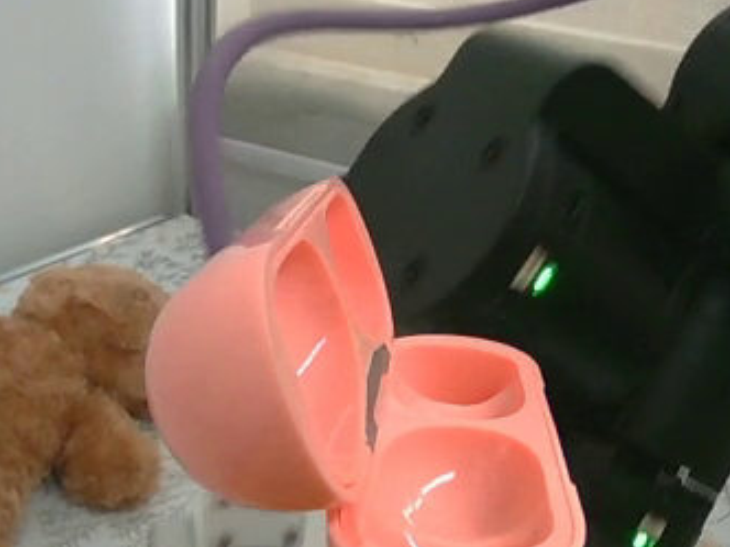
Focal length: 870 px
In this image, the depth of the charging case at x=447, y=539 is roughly 71 millimeters.
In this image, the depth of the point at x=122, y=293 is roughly 571 millimeters.
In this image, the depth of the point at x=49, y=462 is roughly 509 millimeters.
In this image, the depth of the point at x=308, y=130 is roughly 998 millimeters.
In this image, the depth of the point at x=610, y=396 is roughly 184 millimeters.
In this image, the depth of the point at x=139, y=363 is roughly 574 millimeters.
